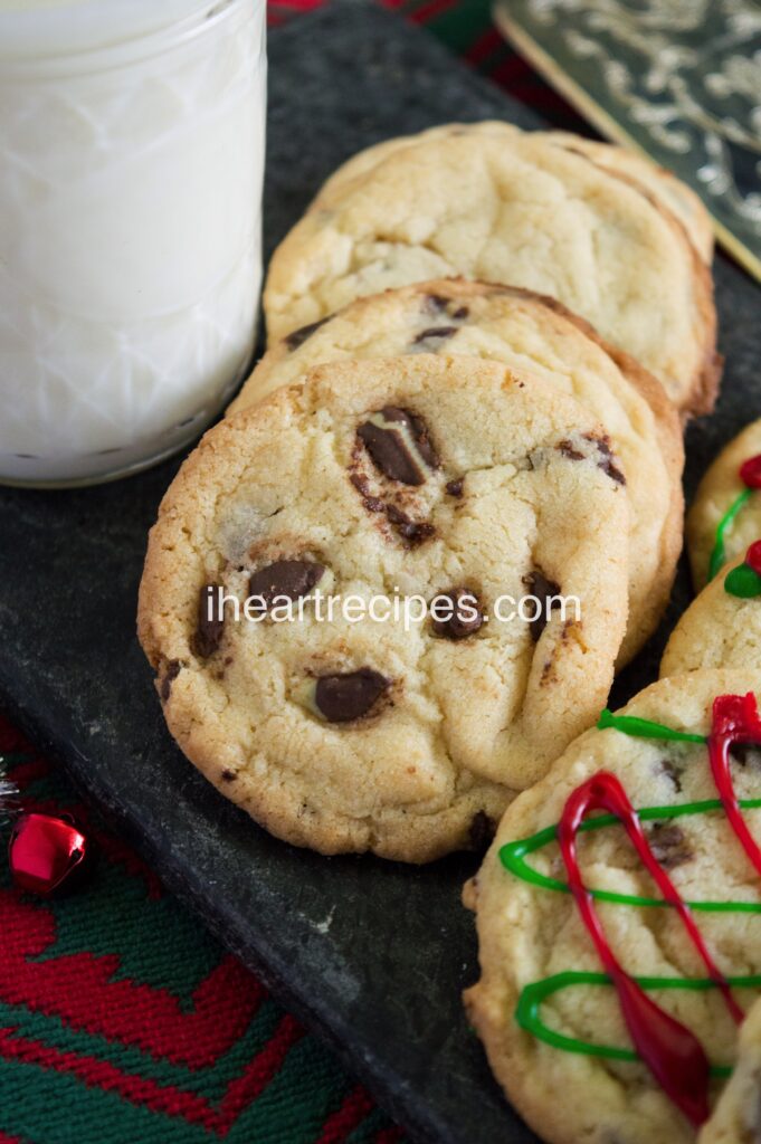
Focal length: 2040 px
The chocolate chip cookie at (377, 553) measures 7.4 centimetres across.
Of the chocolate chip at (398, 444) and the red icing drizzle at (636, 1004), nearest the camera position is the red icing drizzle.
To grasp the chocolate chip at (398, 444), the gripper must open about 0.9 centimetres.
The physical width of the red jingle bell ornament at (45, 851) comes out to 1.2 centimetres.
